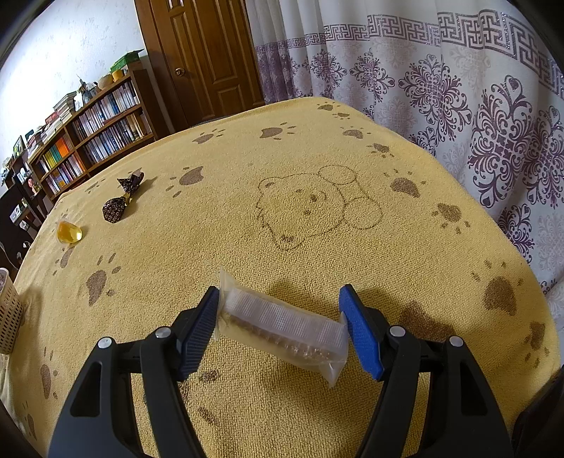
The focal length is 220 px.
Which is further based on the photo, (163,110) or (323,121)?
(163,110)

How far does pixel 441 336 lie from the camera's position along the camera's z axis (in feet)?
0.302

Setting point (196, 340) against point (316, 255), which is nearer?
point (196, 340)

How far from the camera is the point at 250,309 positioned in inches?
4.03

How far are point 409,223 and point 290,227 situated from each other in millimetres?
99

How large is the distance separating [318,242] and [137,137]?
177.6 cm

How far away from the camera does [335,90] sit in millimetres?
514

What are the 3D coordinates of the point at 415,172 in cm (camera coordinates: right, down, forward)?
(14.6, -6.5, 19.5)

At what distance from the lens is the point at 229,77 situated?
129.1cm

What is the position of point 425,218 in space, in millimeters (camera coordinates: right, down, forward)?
(122, -12, 153)

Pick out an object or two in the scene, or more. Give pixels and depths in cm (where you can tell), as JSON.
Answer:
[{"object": "orange jelly cup", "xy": [69, 231]}, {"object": "clear-wrapped snack bar", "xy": [282, 326]}, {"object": "yellow paw-print cloth", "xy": [317, 141], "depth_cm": 27.1}, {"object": "dark wrapped candy", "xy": [123, 200], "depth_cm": 24.3}]

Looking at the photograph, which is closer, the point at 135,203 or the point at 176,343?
the point at 176,343

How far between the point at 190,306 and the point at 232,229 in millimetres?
75

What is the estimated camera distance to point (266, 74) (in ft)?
3.623

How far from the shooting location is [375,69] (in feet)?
0.996

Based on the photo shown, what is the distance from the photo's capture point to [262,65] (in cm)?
106.8

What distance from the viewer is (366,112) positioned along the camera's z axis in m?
0.526

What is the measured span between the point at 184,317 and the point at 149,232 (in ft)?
0.533
